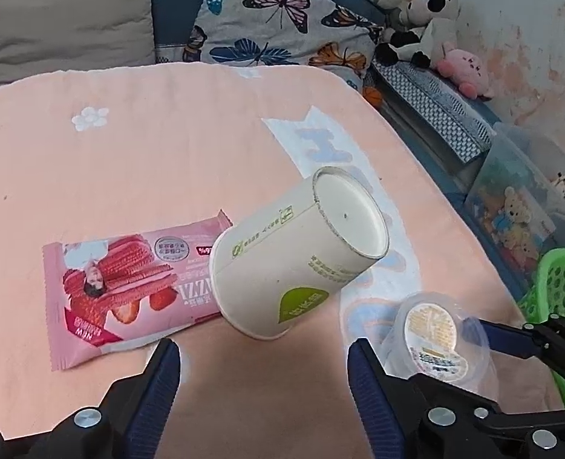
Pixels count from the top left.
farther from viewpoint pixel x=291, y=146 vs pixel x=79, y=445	pixel x=291, y=146
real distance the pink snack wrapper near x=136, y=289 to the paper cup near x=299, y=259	8.9 centimetres
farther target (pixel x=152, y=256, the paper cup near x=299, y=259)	pixel x=152, y=256
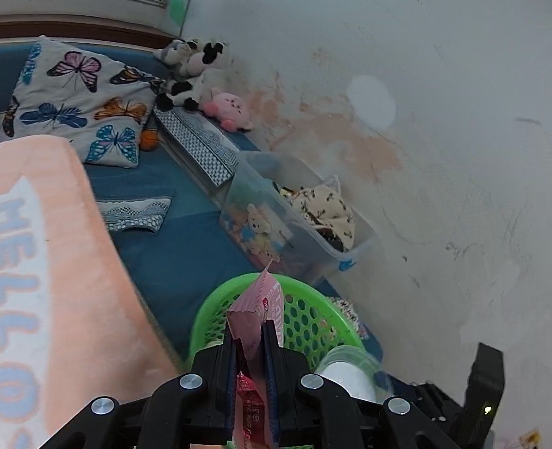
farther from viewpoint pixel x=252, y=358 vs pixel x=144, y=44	pixel x=144, y=44
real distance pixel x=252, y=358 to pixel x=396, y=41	100.2 centimetres
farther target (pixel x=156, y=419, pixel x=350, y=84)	pixel x=350, y=84
